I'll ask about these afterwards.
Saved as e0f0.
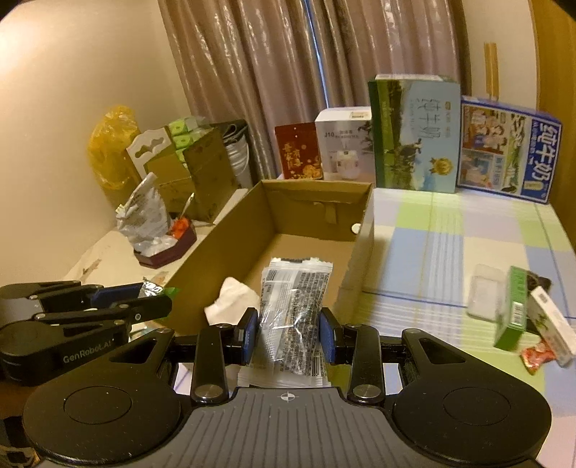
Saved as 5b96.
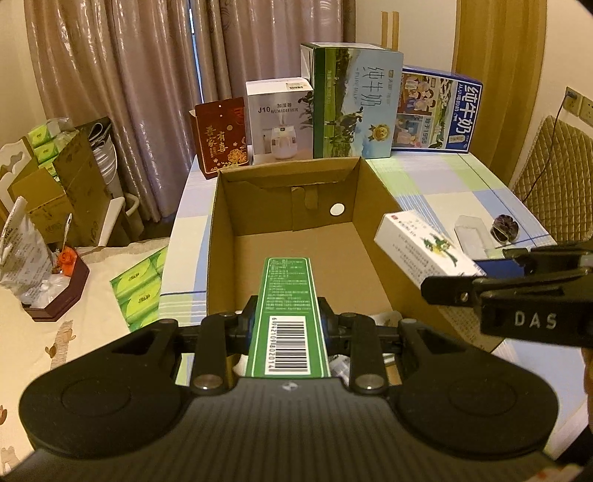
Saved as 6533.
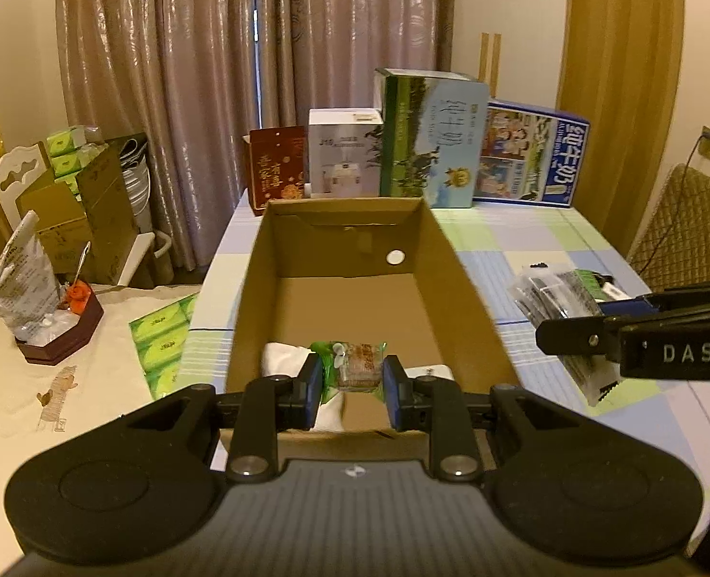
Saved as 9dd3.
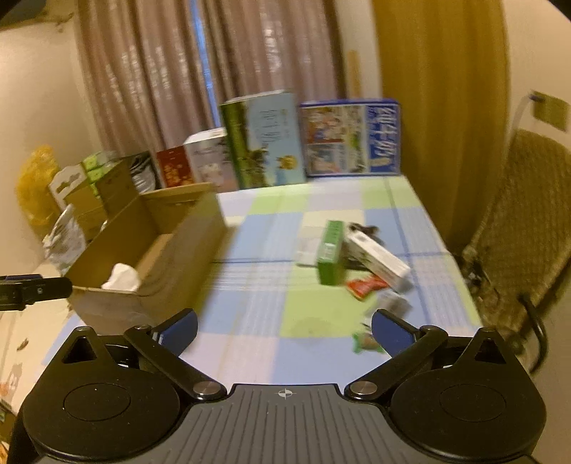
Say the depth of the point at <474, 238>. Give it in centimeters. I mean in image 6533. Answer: 64
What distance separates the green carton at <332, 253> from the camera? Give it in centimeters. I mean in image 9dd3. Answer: 43
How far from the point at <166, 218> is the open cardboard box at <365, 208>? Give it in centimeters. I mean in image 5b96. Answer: 158
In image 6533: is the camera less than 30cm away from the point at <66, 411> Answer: Nope.
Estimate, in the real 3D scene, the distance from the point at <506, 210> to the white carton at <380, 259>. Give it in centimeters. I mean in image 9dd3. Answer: 66
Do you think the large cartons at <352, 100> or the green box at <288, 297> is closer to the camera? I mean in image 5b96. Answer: green box
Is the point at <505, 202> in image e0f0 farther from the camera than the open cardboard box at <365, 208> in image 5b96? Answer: Yep.
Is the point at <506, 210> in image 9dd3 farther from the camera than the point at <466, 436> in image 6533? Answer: Yep.
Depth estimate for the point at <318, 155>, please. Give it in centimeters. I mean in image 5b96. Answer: 61
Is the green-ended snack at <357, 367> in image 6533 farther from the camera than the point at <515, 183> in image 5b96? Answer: Nope.
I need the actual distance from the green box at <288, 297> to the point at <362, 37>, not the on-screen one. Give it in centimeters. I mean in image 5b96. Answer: 142
